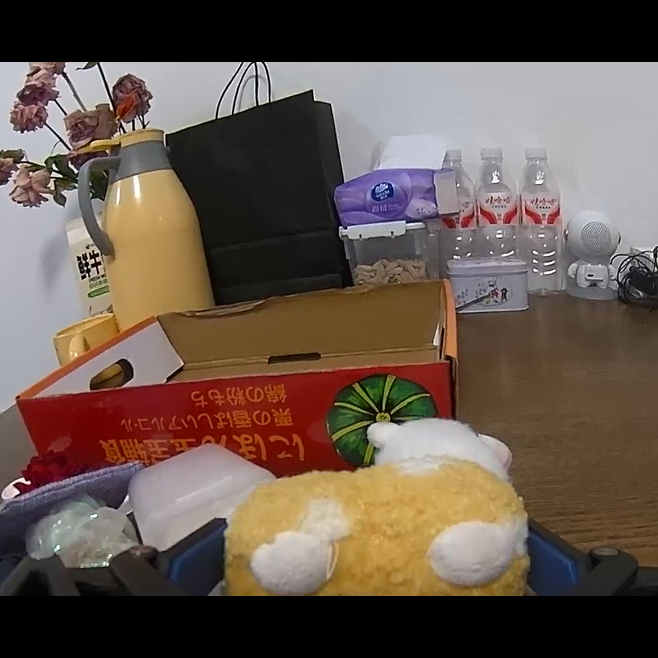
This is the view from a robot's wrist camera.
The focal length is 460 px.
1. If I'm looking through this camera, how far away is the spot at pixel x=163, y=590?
Approx. 68 millimeters
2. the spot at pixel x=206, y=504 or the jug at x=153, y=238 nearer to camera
The spot at pixel x=206, y=504
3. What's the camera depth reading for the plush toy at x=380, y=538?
Approx. 102 millimeters
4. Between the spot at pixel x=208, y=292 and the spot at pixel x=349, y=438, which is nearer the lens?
The spot at pixel x=349, y=438
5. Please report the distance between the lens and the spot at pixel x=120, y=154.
Approx. 527 millimeters
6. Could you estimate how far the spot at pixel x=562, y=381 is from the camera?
Approx. 337 millimeters
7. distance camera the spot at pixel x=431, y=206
Approx. 538 millimeters
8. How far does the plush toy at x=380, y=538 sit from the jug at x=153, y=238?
Approx. 520 millimeters
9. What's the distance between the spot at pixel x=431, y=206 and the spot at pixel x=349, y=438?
Approx. 380 millimeters
